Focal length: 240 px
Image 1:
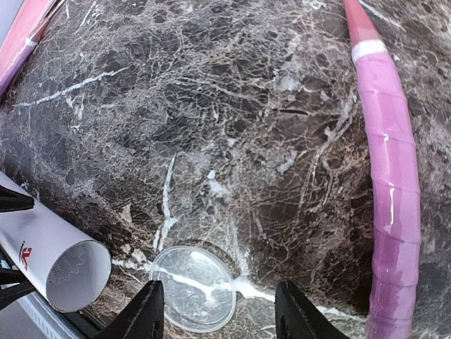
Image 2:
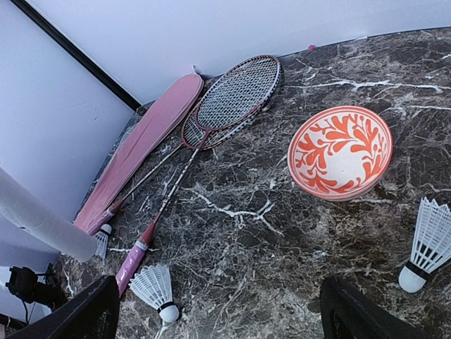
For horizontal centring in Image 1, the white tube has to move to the right.
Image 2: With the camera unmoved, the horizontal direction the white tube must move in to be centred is right.
